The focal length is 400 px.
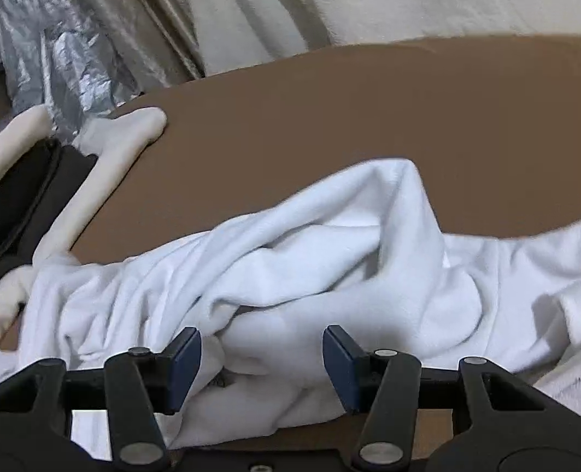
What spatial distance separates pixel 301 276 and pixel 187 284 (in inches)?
2.57

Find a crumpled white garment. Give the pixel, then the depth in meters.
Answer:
(318,249), 0.218 meters

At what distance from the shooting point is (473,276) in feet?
0.645

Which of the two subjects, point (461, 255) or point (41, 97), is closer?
point (461, 255)

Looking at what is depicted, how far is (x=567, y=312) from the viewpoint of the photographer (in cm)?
14.8

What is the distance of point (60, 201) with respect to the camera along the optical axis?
466 mm

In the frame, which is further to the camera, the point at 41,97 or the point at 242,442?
the point at 41,97

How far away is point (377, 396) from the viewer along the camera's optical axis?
0.078 meters

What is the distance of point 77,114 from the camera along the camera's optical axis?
101.7 cm

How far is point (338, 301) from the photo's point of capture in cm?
18.8

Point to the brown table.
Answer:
[427,112]

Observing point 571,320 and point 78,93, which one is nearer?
point 571,320

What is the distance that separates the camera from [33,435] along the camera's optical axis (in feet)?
0.173

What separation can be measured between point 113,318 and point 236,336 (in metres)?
0.100

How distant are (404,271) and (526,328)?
6.8cm

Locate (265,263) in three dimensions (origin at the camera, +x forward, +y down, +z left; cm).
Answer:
(21.6, 1.4, 1.3)

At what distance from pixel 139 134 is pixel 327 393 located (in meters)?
0.451

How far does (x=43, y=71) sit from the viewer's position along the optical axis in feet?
3.058

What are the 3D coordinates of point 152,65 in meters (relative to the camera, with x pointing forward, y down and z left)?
(1.073, -0.500, 0.392)
